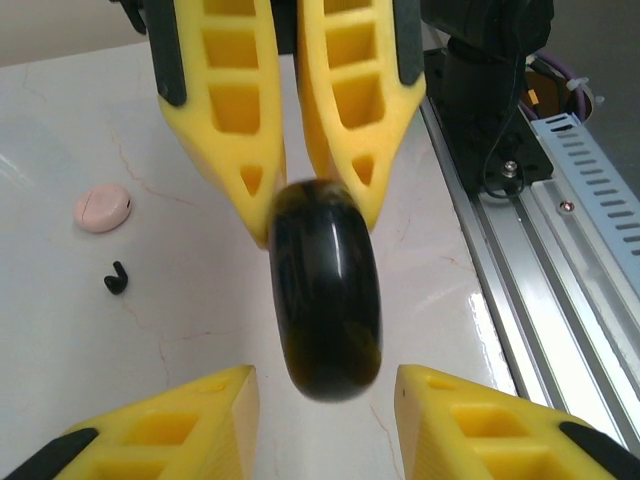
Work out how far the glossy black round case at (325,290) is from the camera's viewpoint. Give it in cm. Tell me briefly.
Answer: Estimated at 7.2 cm.
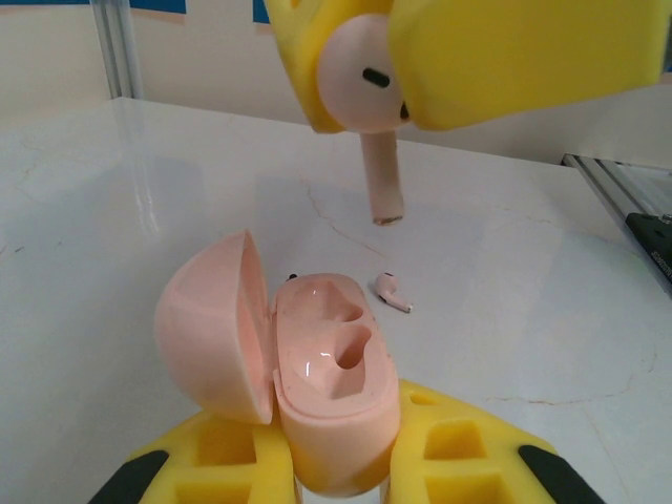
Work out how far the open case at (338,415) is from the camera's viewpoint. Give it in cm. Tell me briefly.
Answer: Estimated at 6.4 cm.
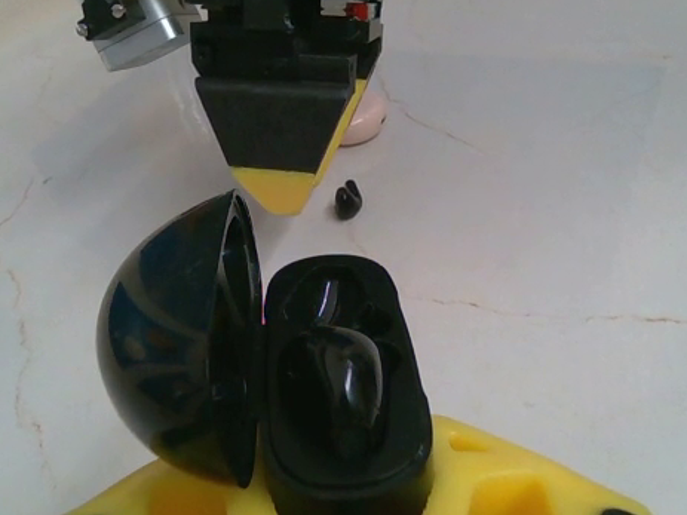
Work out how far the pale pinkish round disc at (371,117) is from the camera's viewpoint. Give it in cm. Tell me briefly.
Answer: Estimated at 35.8 cm.
